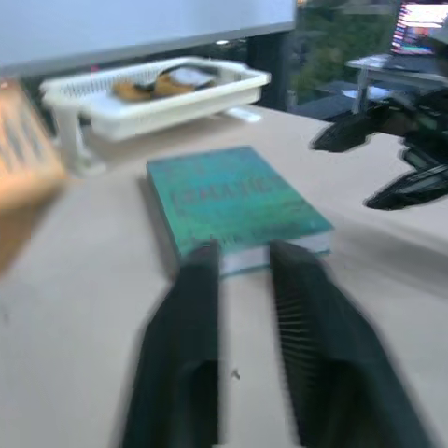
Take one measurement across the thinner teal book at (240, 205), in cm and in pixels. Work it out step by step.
Physical size ≈ 16.3 cm
Edges: (166, 222), (298, 193)
Apparent size = √((298 - 166)² + (222 - 193)²) = 135 px
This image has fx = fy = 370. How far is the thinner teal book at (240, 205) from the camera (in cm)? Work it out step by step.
Distance from the camera = focal length · physical size / apparent size = 370 · 16.3 / 135 = 44.7 cm
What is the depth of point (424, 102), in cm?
30.0
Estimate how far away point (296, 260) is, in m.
0.082
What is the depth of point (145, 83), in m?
0.759
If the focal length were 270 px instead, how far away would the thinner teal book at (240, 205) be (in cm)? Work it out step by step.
Distance from the camera = focal length · physical size / apparent size = 270 · 16.3 / 135 = 32.6 cm
